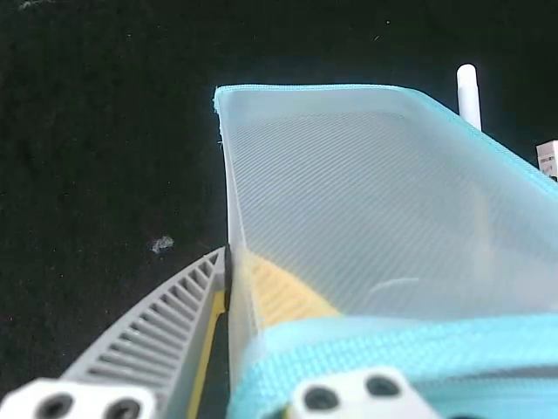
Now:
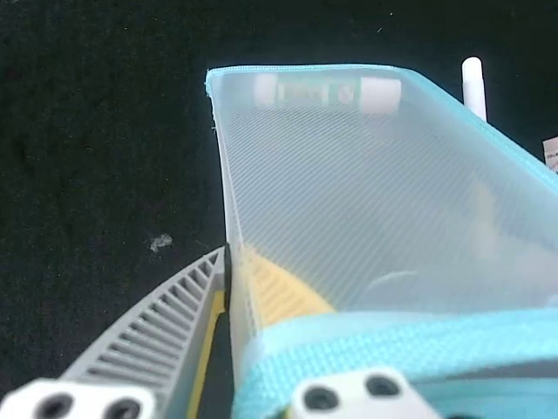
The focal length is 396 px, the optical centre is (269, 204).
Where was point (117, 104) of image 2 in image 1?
[120, 109]
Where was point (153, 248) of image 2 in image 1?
[154, 249]
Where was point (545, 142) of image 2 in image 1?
[538, 147]
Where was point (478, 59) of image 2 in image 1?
[472, 66]
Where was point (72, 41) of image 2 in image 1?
[77, 47]
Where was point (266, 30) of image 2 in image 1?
[266, 38]
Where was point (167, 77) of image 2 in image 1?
[170, 82]
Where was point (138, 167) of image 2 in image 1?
[140, 170]
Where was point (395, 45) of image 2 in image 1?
[392, 53]
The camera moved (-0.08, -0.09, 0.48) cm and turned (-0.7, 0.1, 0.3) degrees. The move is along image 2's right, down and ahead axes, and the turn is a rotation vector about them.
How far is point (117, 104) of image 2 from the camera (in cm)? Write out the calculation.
Same point in image 1: (120, 109)
Lens distortion: small
Without the rotation = (120, 109) rotated by (0.7, -0.1, -0.3) degrees = (118, 105)
Parallax in x = 118 − 117 = 1 px, too small to triangulate
Depth ≈ 23.7 cm
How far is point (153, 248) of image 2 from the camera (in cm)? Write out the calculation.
Same point in image 1: (154, 249)
Lens distortion: small
Without the rotation = (154, 249) rotated by (0.7, -0.1, -0.3) degrees = (154, 245)
Parallax in y = 245 − 248 = -3 px, too small to triangulate
Depth ≈ 23.4 cm
